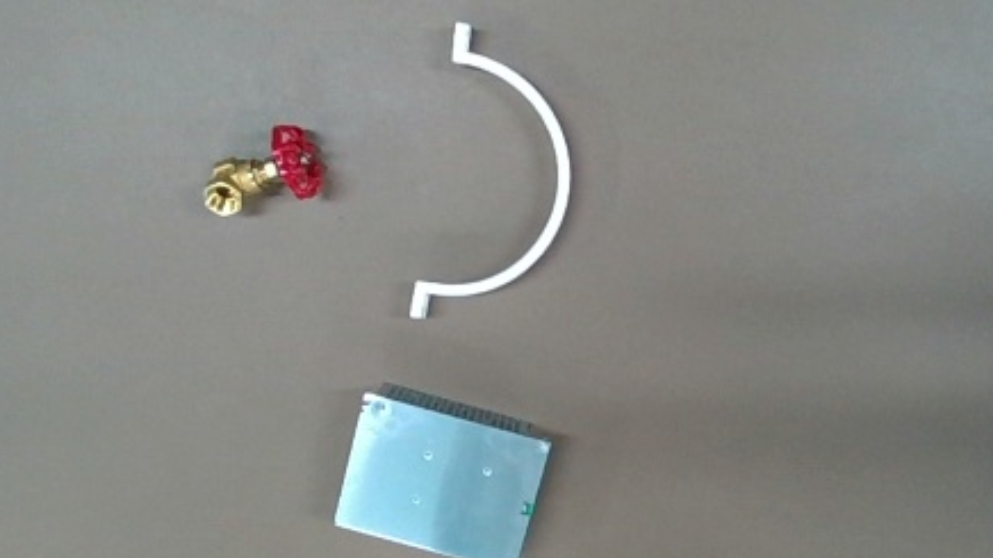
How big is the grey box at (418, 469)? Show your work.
Real size ≈ 12.9 cm
Endpoints: (352, 451), (534, 501)
Size in pixels = √((534 − 352)² + (501 − 451)²) = 189 px
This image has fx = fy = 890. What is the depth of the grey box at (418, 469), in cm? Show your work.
Depth = focal length × real size / size in pixels = 890 × 12.9 / 189 = 60.7 cm
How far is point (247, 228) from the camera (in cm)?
62.1
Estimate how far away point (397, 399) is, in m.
0.602
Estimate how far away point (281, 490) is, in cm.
64.9
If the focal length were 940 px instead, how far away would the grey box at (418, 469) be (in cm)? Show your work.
Depth = focal length × real size / size in pixels = 940 × 12.9 / 189 = 64.2 cm
